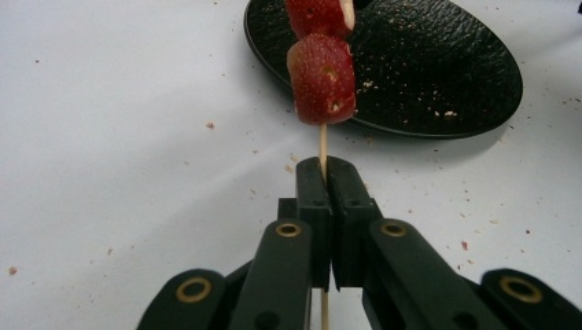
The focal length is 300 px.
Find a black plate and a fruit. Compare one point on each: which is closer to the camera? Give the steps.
Black plate: at (439, 85), depth ≈ 21.6 cm
Fruit: at (320, 65), depth ≈ 8.5 cm
Comparison: 8.5 < 21.6
Closer: fruit
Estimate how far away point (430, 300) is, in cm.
5.0
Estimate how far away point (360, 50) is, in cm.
23.2
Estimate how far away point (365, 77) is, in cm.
21.0
